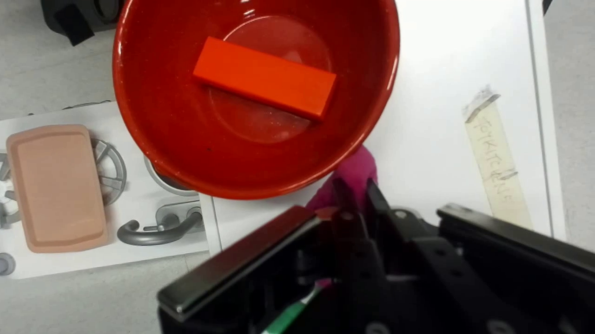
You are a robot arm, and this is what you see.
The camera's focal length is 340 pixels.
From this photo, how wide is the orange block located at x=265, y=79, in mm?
30
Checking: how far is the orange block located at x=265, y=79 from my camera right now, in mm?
216
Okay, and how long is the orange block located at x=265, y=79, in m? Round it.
0.09
